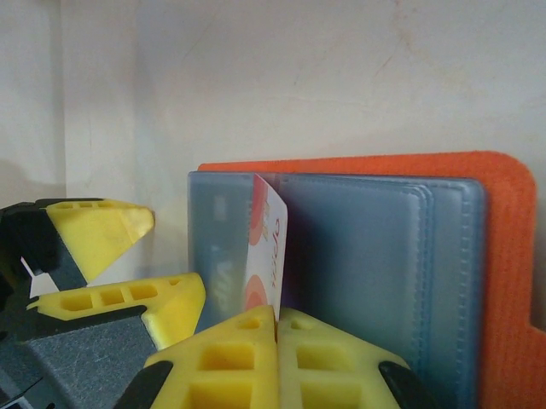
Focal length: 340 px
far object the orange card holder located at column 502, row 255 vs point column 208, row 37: point column 208, row 37
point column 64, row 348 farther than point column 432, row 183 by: 4 centimetres
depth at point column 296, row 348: 7 centimetres
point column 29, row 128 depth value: 56 centimetres
